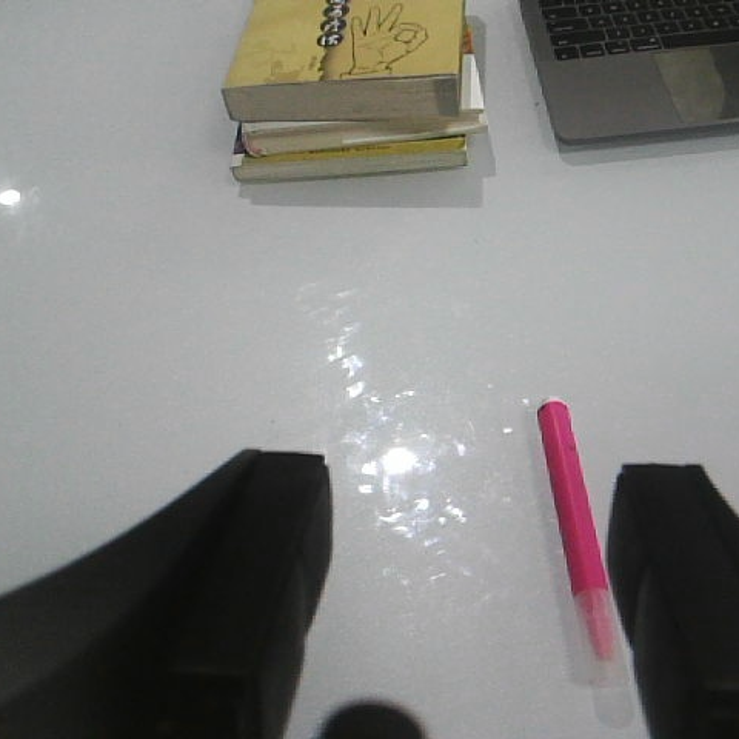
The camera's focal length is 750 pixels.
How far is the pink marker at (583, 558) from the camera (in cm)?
32.4
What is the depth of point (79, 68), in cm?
59.1
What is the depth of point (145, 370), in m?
0.41
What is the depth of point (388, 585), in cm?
32.9
